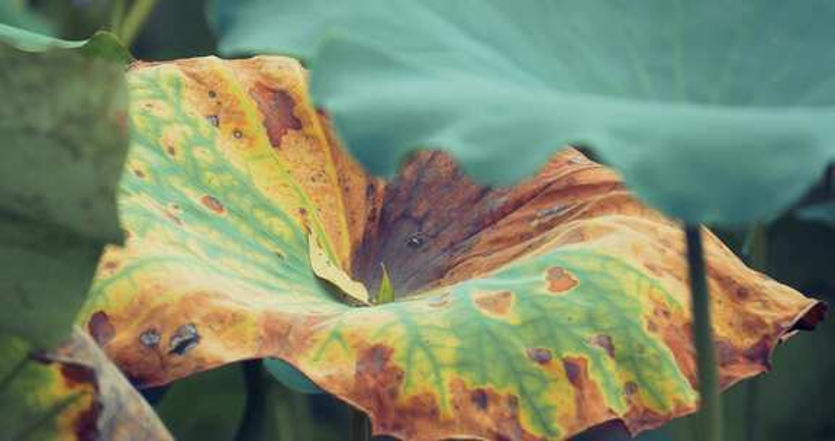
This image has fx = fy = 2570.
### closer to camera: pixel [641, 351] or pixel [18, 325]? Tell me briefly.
Closer: pixel [18, 325]

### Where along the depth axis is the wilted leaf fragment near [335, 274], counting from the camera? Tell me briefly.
Approximately 5.0 ft.

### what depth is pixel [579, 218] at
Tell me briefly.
5.2 ft from the camera.

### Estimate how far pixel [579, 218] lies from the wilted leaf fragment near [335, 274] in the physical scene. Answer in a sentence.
I get 0.5 ft.

